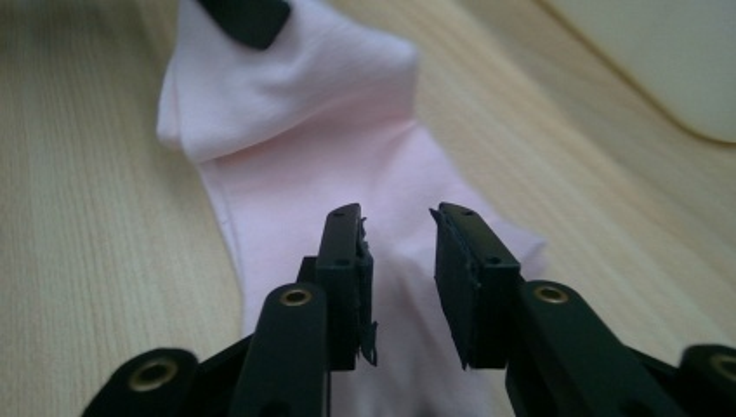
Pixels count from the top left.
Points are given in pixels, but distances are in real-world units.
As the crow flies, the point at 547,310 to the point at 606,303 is 8.1 cm.
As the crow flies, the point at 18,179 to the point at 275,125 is 10.6 cm.
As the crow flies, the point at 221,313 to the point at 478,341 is 8.3 cm.
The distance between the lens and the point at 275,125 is 12.7 cm.
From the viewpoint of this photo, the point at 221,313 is 12.0 cm away.
